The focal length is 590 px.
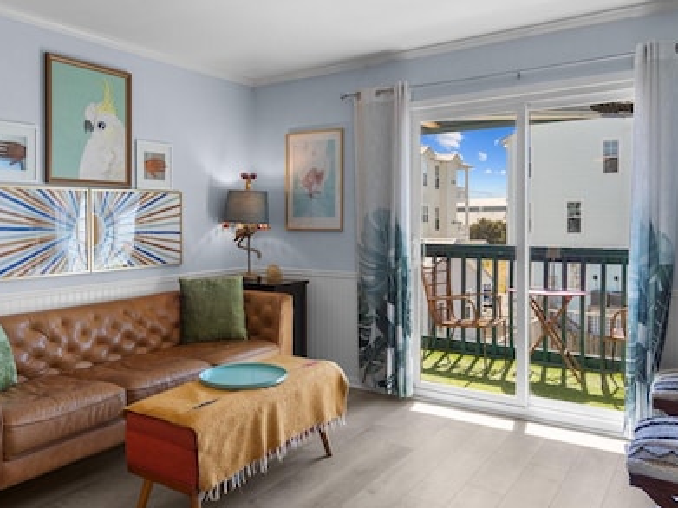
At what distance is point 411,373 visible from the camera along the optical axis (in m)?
4.56

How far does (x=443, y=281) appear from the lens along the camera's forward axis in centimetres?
491

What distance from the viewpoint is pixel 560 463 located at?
3451 mm

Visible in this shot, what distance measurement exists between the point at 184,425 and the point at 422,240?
2644 millimetres

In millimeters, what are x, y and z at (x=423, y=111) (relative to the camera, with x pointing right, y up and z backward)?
(636, 1088, -4518)

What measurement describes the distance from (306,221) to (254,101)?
1.25m

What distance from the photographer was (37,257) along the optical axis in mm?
3533

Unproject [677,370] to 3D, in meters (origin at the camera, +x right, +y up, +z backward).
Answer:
(1.85, -0.63, -3.47)

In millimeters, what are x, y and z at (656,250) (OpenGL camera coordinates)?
(1819, 28, -3598)

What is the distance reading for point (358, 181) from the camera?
184 inches

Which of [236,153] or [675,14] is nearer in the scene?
[675,14]

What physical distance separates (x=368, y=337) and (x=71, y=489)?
7.91 ft

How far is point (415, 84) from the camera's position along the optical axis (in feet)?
14.7

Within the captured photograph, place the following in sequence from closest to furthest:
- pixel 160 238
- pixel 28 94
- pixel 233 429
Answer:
1. pixel 233 429
2. pixel 28 94
3. pixel 160 238

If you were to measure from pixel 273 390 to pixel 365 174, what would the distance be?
221 cm

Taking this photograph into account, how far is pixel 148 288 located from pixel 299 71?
7.29 feet

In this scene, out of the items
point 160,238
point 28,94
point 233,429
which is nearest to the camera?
point 233,429

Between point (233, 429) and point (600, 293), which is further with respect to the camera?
point (600, 293)

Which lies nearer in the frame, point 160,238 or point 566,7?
point 566,7

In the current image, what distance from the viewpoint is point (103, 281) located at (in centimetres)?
400

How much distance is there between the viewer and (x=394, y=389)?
4582 mm

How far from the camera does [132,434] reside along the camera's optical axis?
2.59 metres

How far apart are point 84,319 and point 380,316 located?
7.13 ft
